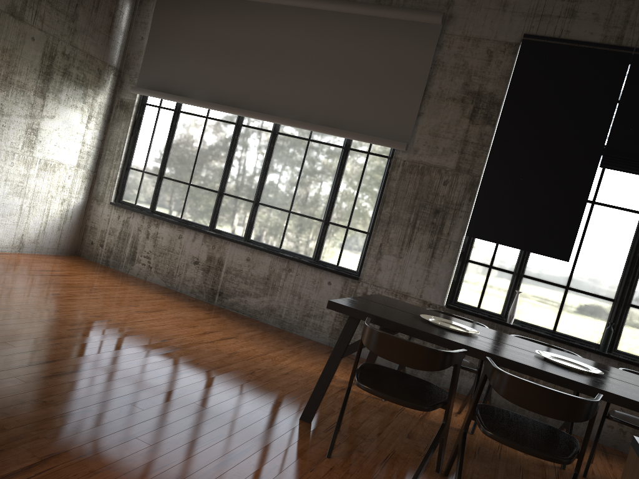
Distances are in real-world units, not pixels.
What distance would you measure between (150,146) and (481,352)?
255 inches

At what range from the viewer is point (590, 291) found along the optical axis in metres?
6.42

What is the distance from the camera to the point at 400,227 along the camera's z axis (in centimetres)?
712

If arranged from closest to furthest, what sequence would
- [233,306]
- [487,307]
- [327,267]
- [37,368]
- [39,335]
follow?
[37,368] → [39,335] → [487,307] → [327,267] → [233,306]

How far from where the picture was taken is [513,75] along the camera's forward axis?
671 centimetres

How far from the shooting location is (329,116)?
294 inches

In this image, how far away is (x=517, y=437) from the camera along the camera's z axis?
360 cm

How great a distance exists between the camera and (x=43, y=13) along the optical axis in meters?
7.28

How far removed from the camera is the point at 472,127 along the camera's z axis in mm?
6844

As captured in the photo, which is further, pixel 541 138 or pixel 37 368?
pixel 541 138

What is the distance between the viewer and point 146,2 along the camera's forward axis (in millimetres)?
8650

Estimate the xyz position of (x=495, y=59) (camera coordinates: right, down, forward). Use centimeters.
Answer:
(215, -242, 678)

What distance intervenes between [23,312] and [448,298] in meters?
4.76

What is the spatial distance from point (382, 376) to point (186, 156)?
5491 millimetres

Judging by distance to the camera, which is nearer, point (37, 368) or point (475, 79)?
point (37, 368)

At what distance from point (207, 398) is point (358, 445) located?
1245 millimetres

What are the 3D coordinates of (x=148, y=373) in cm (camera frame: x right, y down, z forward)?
(-142, 96, 459)

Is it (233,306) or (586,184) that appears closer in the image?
(586,184)

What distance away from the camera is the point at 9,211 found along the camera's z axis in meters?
7.62

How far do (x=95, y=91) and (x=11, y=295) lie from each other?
3.97 m

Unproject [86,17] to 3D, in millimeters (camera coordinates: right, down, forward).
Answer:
(-3328, -3422, 7897)

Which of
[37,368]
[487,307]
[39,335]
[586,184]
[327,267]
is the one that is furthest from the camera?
[327,267]

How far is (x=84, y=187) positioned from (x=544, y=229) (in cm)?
677
